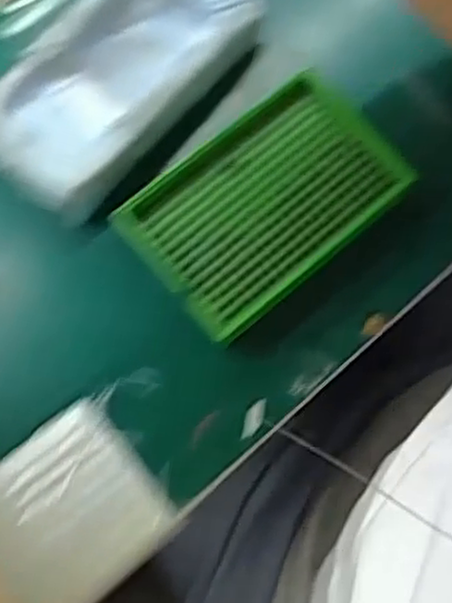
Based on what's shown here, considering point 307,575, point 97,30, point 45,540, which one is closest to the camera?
point 45,540

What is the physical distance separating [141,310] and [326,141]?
15.2cm

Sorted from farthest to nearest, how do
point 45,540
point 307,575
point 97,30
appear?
point 307,575
point 97,30
point 45,540

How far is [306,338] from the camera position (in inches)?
15.90

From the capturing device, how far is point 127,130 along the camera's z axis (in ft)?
1.335

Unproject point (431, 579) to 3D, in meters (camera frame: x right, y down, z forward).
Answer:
(0.078, 0.105, 0.276)

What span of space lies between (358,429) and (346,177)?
8.08 inches

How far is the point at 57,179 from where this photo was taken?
1.323 feet

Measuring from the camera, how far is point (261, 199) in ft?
1.334

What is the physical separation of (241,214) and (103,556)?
0.625ft

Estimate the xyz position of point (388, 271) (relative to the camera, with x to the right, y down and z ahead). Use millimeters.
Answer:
(92, -17, 409)

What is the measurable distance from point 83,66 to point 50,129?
0.044 meters

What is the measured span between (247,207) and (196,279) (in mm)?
49

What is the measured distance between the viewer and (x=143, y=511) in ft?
1.250

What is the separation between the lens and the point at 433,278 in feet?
1.327

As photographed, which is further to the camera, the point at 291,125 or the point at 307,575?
the point at 307,575

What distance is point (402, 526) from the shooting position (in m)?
0.307

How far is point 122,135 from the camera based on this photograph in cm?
40.6

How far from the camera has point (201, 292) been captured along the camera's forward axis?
0.394m

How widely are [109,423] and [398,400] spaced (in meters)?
0.228

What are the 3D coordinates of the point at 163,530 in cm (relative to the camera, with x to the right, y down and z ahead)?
(-3.1, 11.6, 38.1)

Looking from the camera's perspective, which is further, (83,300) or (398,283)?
(83,300)

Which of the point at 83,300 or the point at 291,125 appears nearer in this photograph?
the point at 291,125
